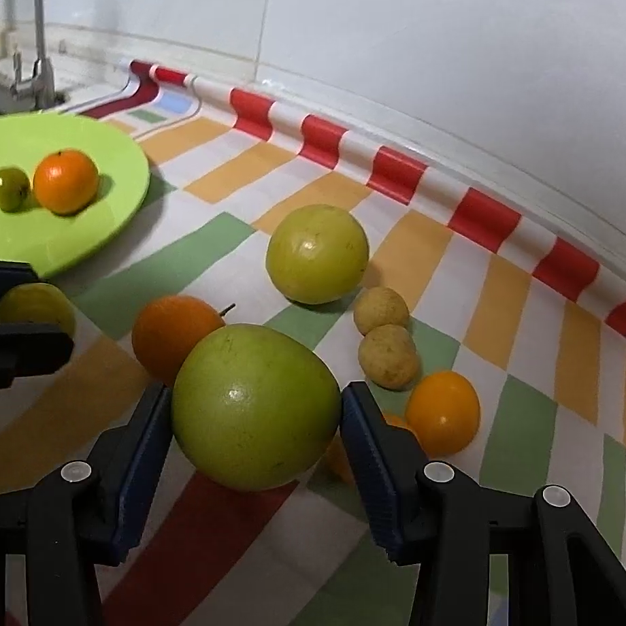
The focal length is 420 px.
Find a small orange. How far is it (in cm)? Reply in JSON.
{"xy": [443, 413], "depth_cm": 14.5}
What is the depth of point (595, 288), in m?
0.230
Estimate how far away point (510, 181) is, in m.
0.261
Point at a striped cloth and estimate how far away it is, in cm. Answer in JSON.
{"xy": [557, 355], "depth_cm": 20.8}
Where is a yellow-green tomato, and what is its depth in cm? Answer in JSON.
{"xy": [40, 304], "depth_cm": 12.4}
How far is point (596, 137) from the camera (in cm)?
20.4
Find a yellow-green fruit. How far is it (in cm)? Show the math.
Location: (317, 253)
Opposite edges: (264, 264), (368, 244)
Span in pixels = √((368 − 264)² + (264 − 244)²) = 106 px
Real span ≈ 5.1 cm
Depth = focal length × real span ÷ span in pixels = 420 × 5.1 ÷ 106 = 20.2 cm
